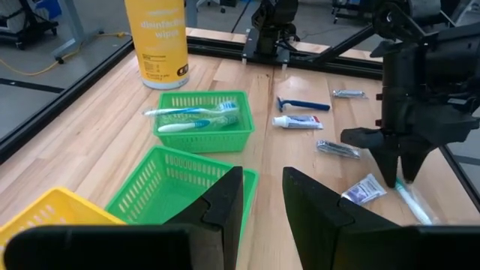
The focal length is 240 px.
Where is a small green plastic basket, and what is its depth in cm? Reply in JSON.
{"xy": [226, 139], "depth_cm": 38.6}
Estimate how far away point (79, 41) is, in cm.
245.2
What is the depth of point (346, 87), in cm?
59.5
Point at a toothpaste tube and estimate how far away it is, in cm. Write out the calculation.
Location: (305, 122)
Opposite edges: (272, 122), (319, 122)
Span in the image = 319 - 272 = 47 px
Physical span ~ 9.5 cm
Distance from the camera = focal length * physical span / span in the image = 240 * 9.5 / 47 = 48.5 cm
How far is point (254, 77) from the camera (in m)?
0.60
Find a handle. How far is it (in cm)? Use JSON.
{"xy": [322, 107], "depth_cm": 51.4}
